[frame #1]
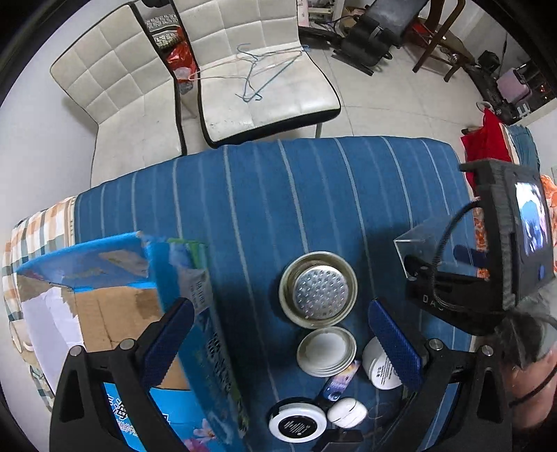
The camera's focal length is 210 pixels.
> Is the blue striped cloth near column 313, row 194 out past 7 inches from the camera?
Yes
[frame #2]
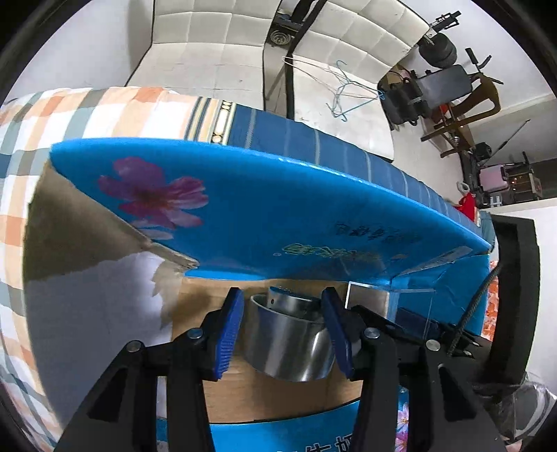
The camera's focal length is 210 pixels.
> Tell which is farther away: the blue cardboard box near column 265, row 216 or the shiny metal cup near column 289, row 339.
The shiny metal cup
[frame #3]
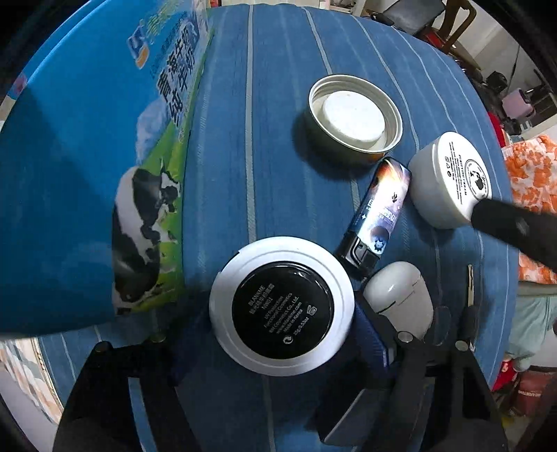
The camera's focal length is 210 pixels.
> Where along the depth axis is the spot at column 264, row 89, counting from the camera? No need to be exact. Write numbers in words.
Seven inches
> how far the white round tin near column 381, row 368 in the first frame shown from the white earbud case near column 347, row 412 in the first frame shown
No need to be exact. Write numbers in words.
Three inches
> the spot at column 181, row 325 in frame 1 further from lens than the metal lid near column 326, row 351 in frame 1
No
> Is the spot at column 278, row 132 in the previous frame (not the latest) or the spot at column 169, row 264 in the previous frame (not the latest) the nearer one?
The spot at column 169, row 264 in the previous frame (not the latest)
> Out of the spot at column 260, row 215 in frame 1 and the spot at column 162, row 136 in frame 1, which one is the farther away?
The spot at column 162, row 136 in frame 1
